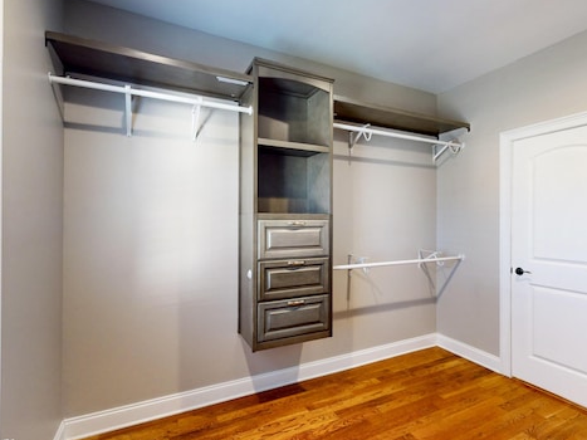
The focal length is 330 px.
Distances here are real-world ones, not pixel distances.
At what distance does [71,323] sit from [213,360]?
0.88 meters

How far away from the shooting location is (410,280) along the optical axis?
10.3ft

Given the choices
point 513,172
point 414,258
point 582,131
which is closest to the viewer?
point 582,131

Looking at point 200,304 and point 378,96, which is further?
point 378,96

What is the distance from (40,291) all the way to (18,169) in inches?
23.7

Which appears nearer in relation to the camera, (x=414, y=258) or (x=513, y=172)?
(x=513, y=172)

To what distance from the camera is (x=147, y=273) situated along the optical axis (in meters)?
2.24

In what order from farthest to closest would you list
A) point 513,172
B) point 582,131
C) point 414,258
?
point 414,258 > point 513,172 > point 582,131

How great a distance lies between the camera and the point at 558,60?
7.24ft

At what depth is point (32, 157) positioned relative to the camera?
5.14 ft

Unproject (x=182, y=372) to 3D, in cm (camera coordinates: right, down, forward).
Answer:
(-73, 103, 233)

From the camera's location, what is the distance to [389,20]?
6.91 feet

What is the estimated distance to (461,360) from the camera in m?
2.88

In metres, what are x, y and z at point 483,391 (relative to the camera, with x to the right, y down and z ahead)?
(1.46, 1.32, 2.35)

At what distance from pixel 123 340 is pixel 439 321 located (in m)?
2.77

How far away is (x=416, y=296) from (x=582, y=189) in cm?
167

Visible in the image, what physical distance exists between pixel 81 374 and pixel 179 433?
0.68m

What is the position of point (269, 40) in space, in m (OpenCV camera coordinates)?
(-0.16, -1.33, 2.45)

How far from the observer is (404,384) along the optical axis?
2522 millimetres

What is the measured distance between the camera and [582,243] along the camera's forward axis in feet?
6.91

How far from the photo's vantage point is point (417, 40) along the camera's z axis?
2.32 metres

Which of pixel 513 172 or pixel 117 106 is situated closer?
pixel 117 106

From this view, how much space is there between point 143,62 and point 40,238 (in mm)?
1056
